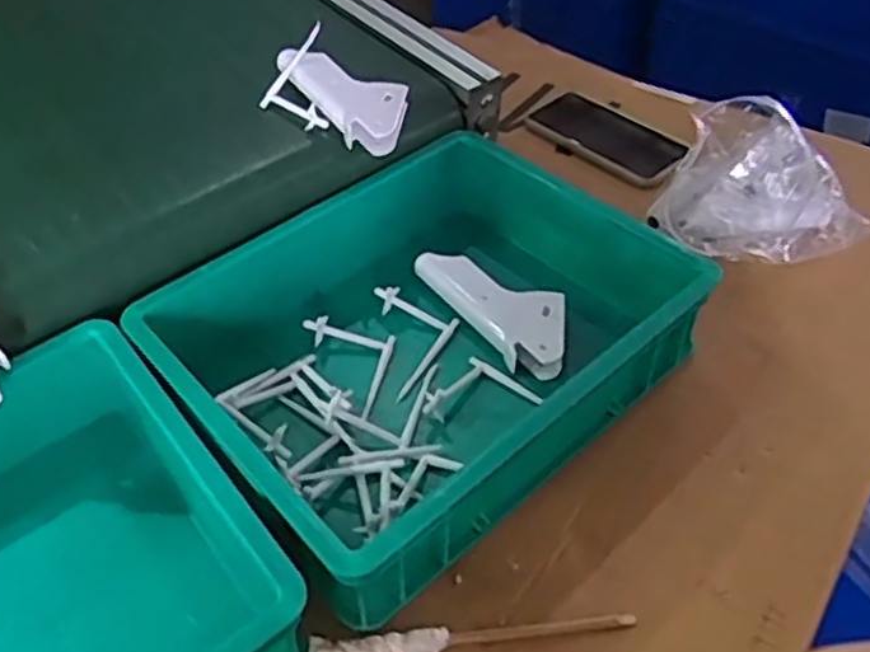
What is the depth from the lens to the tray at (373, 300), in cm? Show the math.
Edge pixels: (304, 571), (720, 265)
True span parallel to the image plane ≈ 37.1 cm
Span in pixels = √((720 − 304)² + (571 − 265)²) = 516 px
Focal length ≈ 850 px
Distance = focal length × true span / span in pixels = 850 × 37.1 / 516 = 61.1 cm
